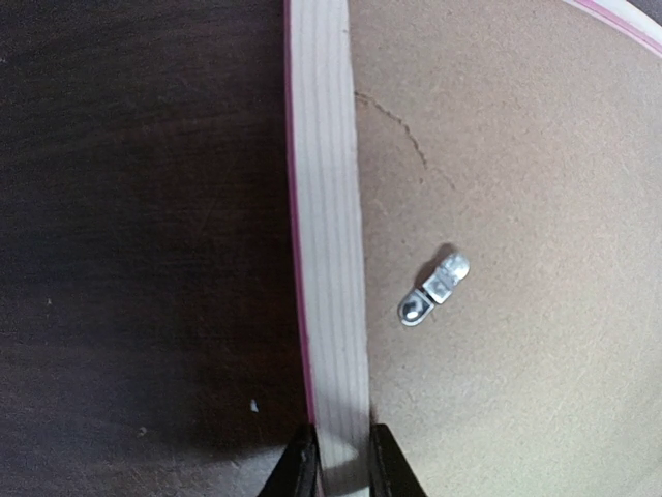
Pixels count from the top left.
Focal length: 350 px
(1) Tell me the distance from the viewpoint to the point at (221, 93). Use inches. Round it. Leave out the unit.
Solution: 3
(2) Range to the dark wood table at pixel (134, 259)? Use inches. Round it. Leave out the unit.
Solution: 3
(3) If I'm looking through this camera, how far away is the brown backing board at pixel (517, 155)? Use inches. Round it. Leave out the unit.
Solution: 4
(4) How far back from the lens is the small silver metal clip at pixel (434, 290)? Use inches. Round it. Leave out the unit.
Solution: 4
